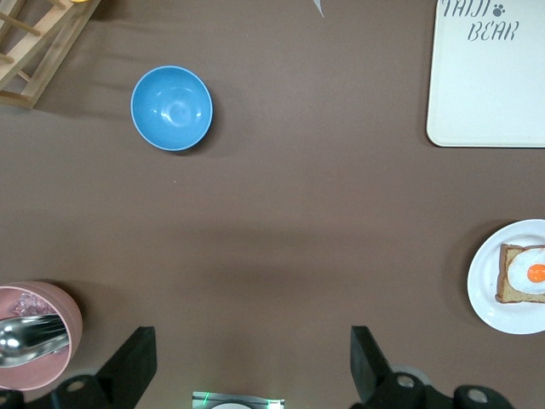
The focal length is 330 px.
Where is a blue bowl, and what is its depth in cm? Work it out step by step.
Location: (171, 101)
Edge pixels: (172, 66), (172, 150)
Apparent span = 150 - 66 = 84 px
Actual span ≈ 13.6 cm
Depth = focal length · actual span / apparent span = 330 · 13.6 / 84 = 53.4 cm
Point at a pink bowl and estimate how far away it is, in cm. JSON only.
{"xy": [32, 375], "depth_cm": 61.1}
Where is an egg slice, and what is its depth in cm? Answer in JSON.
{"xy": [526, 267], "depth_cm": 59.9}
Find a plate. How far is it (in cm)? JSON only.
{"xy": [523, 317], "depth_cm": 62.5}
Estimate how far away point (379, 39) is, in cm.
56.4
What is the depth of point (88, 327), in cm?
66.5
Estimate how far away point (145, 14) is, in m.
0.563
